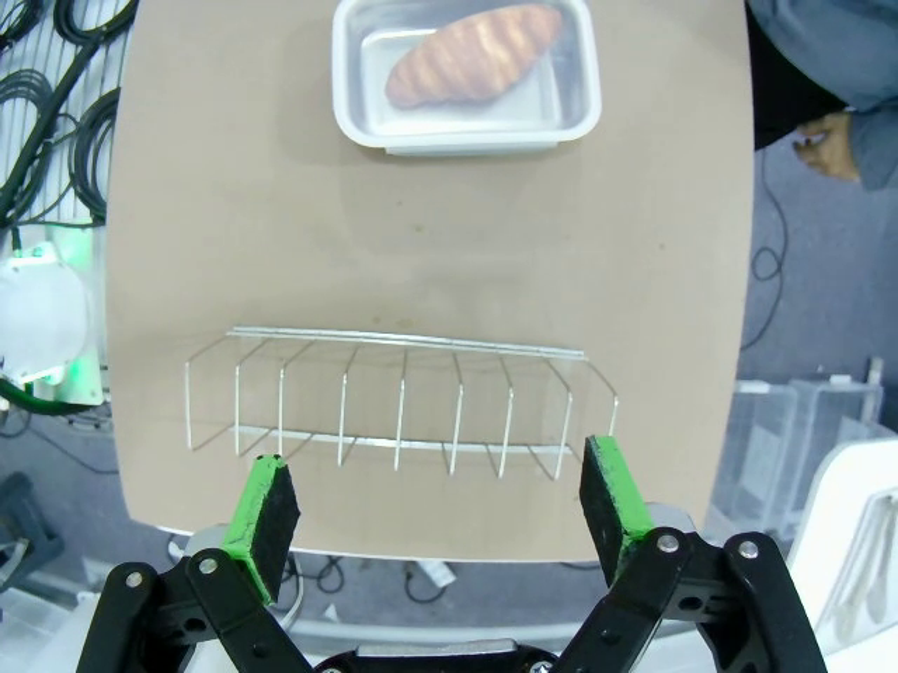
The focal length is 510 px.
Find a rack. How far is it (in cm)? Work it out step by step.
Pixel: (344, 391)
Endpoints: (394, 468), (405, 335)
Size in pixels = √((405 − 394)² + (468 − 335)²) = 133 px
True size ≈ 11.7 cm
Distance = focal length × true size / size in pixels = 510 × 11.7 / 133 = 44.9 cm
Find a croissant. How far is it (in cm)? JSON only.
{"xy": [474, 56], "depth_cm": 34.3}
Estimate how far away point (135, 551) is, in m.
1.515
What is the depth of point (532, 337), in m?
0.421
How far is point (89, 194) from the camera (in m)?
0.523
